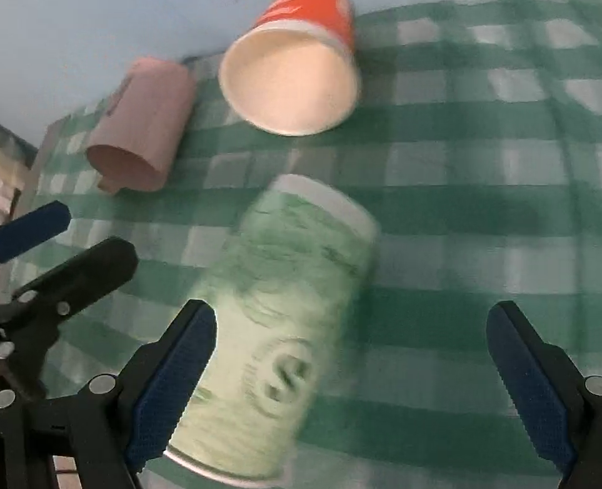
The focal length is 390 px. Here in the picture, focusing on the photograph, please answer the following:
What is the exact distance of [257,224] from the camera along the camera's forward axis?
16.5 cm

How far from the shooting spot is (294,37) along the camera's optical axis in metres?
0.226

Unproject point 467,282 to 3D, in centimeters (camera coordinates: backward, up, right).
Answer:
(-17.6, -2.0, 8.1)

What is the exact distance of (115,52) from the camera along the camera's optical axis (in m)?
0.357

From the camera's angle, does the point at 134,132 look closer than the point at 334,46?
No

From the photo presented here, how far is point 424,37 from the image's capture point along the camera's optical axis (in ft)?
0.789

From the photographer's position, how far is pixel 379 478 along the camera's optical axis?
0.163 metres

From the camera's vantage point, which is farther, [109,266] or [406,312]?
[406,312]

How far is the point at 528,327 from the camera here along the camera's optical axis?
8.6cm

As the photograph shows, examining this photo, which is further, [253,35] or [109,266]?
[253,35]

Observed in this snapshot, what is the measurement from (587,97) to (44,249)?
51.7 centimetres

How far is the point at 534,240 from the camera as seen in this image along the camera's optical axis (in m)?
0.166

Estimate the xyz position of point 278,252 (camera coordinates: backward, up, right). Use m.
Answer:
(-0.157, -0.003, -0.009)

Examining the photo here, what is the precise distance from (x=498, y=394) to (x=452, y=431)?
2.8cm

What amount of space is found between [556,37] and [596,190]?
12.2 cm

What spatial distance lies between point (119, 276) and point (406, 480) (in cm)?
15.8

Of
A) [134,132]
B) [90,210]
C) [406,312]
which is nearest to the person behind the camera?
[406,312]

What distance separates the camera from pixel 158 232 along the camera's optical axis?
286 millimetres

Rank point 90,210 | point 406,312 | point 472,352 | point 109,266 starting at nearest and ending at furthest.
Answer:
point 109,266 < point 472,352 < point 406,312 < point 90,210

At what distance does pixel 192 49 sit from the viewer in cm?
34.8

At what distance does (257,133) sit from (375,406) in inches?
7.94

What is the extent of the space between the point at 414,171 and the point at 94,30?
0.365 meters

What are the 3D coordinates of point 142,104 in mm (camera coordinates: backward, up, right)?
(-260, 101, -123)
